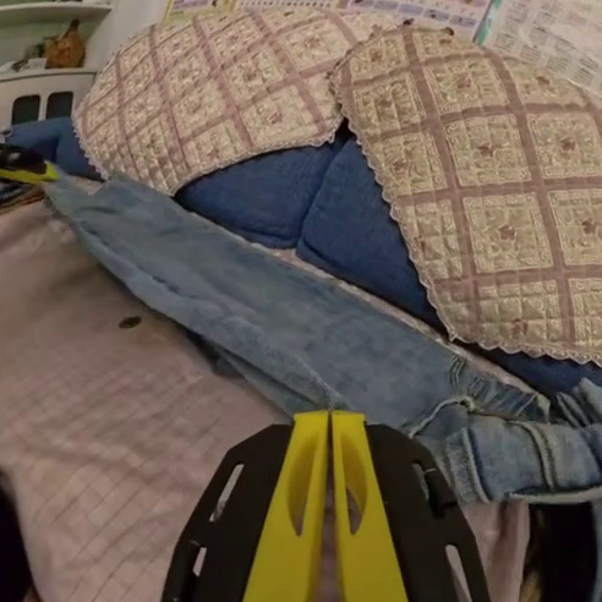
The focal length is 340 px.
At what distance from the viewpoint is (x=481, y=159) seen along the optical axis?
70.5 centimetres

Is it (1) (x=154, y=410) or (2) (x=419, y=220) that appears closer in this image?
(1) (x=154, y=410)

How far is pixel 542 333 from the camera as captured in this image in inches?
23.96

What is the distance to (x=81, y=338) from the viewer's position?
0.513 meters

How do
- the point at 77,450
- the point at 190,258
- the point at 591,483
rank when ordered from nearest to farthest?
the point at 591,483
the point at 77,450
the point at 190,258

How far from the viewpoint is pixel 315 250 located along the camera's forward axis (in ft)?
3.095

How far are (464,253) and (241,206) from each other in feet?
1.989

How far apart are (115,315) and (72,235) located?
1.351 feet

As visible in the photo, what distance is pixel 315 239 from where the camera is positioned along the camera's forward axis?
3.068 ft

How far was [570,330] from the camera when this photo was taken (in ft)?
1.905

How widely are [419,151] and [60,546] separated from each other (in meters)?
0.944

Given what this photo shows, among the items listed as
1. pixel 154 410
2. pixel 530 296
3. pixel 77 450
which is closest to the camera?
pixel 77 450

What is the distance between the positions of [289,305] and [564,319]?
579 millimetres

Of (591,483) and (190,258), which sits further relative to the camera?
(190,258)

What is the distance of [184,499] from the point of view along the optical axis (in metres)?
0.321

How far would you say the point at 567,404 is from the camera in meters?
0.424

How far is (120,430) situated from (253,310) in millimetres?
344

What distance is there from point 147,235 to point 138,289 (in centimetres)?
27.7

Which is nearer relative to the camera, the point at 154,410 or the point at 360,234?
the point at 154,410

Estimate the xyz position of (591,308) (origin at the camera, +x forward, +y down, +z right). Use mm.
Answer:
(566, -33, 596)

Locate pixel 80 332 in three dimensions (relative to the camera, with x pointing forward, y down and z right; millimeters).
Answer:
(524, 26, -370)

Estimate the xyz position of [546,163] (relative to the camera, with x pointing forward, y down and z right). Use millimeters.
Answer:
(647, -356, 519)

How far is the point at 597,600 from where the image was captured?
0.148 m
